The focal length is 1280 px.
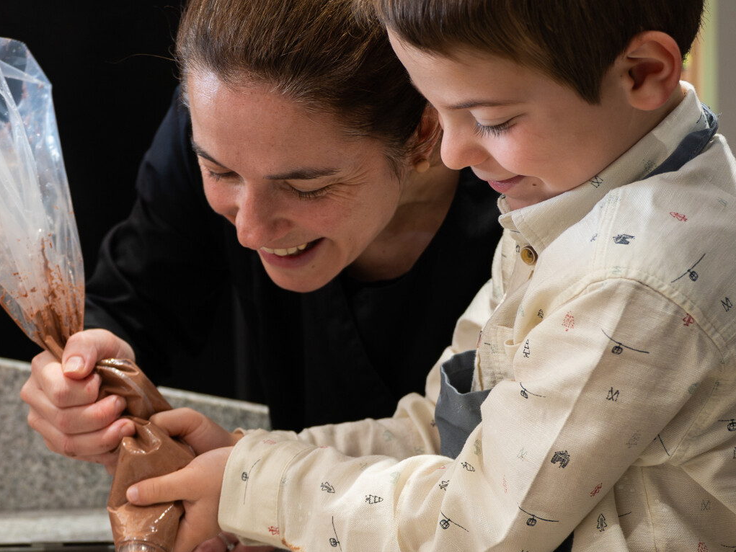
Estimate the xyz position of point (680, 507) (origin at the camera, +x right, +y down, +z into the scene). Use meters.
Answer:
(0.18, 0.13, 0.74)

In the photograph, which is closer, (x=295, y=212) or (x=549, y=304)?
(x=549, y=304)

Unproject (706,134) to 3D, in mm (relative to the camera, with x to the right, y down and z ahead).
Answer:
(212, -88, 813)

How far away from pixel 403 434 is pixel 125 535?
9.7 inches

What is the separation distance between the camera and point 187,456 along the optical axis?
93 centimetres

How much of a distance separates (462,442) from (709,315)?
0.67ft

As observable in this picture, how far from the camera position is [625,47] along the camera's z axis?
78cm

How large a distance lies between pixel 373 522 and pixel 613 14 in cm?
34

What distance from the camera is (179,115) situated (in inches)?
52.3

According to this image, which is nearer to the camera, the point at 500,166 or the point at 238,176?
the point at 500,166

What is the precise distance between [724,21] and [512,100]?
234cm

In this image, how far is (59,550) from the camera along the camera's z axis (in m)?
1.01

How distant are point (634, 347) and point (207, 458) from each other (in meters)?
0.33

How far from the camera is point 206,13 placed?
1003 millimetres

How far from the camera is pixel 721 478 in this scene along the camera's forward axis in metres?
0.74

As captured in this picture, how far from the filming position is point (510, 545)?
0.73 metres

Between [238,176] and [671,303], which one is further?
[238,176]

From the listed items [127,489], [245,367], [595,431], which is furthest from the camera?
[245,367]

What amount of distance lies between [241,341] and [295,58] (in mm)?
700

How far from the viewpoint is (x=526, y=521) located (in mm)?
723

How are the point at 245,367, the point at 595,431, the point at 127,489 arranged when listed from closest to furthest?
the point at 595,431, the point at 127,489, the point at 245,367

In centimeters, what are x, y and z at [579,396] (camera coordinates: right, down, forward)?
(12, 7, 70)

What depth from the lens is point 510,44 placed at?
2.52 feet
